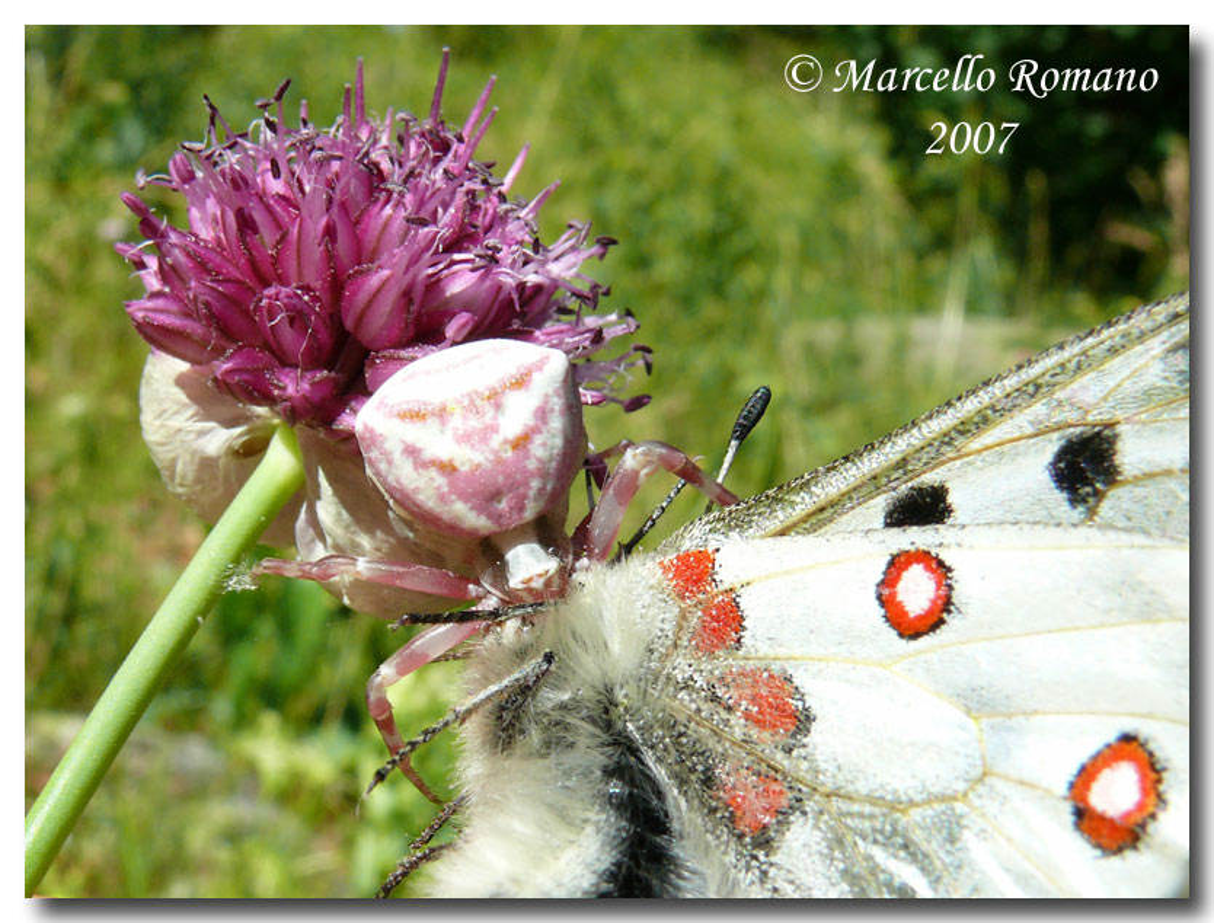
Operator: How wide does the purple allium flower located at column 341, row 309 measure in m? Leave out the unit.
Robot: 0.019
